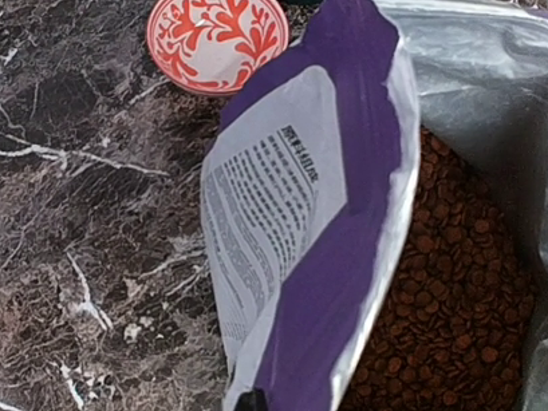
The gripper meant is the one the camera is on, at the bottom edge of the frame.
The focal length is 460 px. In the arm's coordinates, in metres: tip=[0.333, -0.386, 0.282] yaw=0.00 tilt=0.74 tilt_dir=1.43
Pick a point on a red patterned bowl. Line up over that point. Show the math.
Red patterned bowl: at (217, 36)
Spot straight below the gripper: (228, 337)
Offset right in the image ≈ -0.011 m
Offset up in the image ≈ 0.258 m
Image right, in the arm's axes = (cos(yaw), sin(yaw)) = (cos(0.00), sin(0.00)) = (1.000, 0.000)
Image up, in the arm's axes = (-sin(yaw), cos(yaw)) = (0.000, 1.000)
Move = offset right × image right + offset up × image up = -0.011 × (1.000, 0.000) + 0.258 × (0.000, 1.000) = (-0.011, 0.258) m
New position = tip + move = (0.333, -0.386) + (-0.011, 0.258) = (0.322, -0.128) m
Length of the move = √((-0.011)² + 0.258²) = 0.258 m
Lined up to begin with (within 0.02 m)? 0.258 ≥ 0.02, so no
